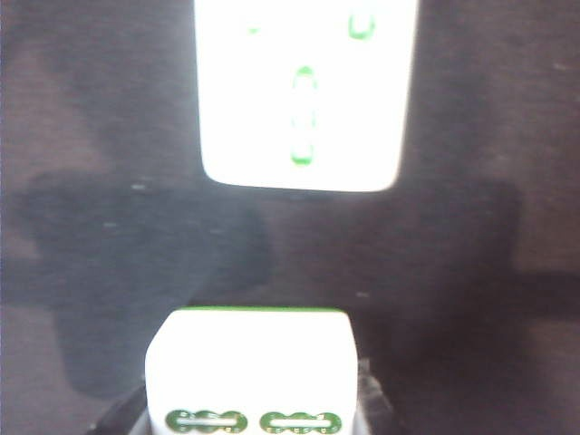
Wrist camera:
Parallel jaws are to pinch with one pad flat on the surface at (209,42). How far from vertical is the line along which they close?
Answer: About 20°.
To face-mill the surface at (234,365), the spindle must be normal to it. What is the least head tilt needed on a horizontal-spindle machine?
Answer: About 50°.
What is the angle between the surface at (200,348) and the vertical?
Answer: About 29°.
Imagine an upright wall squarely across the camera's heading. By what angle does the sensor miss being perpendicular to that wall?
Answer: About 19°.
